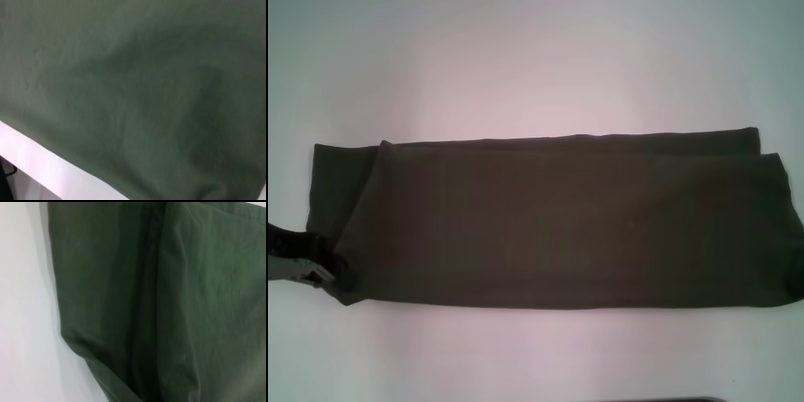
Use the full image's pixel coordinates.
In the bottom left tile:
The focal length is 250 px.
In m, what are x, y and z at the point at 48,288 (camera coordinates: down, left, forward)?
(-0.009, 0.050, 0.156)

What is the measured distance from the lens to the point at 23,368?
0.486 ft

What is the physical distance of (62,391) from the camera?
0.164 meters

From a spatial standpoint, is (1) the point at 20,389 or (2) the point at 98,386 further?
(2) the point at 98,386

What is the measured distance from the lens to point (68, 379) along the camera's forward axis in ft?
0.547

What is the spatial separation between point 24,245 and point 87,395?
105 millimetres

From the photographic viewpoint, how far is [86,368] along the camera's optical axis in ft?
0.577

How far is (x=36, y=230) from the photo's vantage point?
0.151 m

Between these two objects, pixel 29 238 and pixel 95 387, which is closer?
pixel 29 238

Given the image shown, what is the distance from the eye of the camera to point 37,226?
15.1 centimetres

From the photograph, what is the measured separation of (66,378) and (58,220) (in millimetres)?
100

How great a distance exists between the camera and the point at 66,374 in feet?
0.544

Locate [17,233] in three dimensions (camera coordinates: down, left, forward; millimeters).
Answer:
(-40, 64, 144)

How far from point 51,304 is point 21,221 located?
5.0cm

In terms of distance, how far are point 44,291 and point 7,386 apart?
58mm

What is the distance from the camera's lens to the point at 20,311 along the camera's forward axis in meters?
0.146

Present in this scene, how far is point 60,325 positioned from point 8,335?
30 mm

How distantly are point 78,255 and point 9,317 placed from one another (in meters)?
0.058

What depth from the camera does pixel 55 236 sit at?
6.22 inches

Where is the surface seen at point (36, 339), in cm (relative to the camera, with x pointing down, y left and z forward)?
(2.1, 5.6, 15.2)

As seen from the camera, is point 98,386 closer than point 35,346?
No
